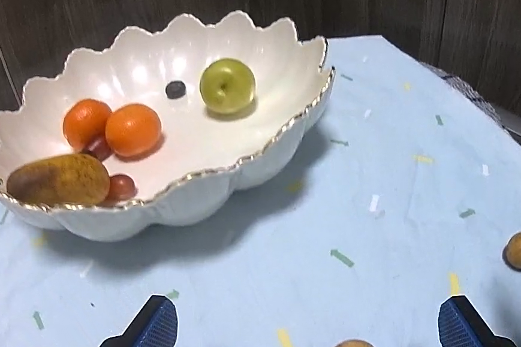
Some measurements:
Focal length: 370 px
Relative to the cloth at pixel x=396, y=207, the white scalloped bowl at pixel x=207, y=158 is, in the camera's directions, 0.13 m to the left, 0.04 m up and 0.03 m forward.
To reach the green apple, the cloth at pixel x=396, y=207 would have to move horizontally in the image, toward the left.
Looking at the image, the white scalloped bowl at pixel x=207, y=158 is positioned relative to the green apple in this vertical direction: down.
